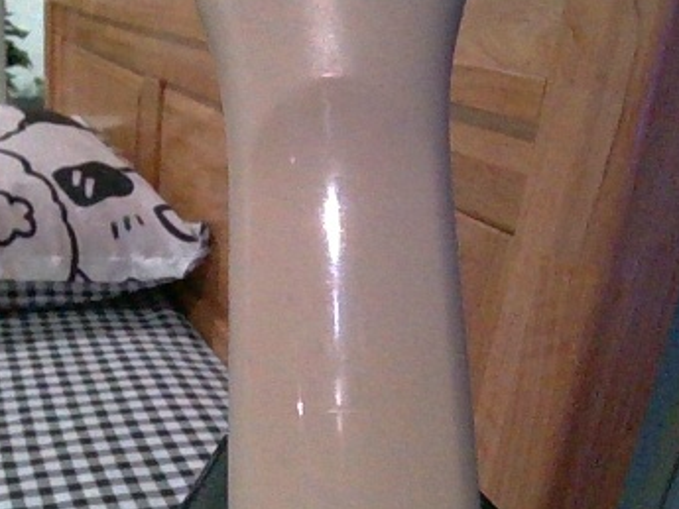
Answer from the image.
Query: For this image, determine the depth of the spot at (73, 392). Answer in a sentence.
Result: In this image, the depth of the spot at (73, 392) is roughly 71 cm.
Query: For this image, determine the depth of the spot at (546, 61). Answer in a sentence.
Result: In this image, the depth of the spot at (546, 61) is roughly 43 cm.
Query: For this image, determine the depth of the spot at (168, 144). Answer in a sentence.
Result: In this image, the depth of the spot at (168, 144) is roughly 100 cm.
Query: For this image, determine the depth of the spot at (437, 496). Answer in a sentence.
Result: In this image, the depth of the spot at (437, 496) is roughly 7 cm.
Query: For this image, determine the depth of the spot at (239, 107). Answer in a sentence.
Result: In this image, the depth of the spot at (239, 107) is roughly 9 cm.
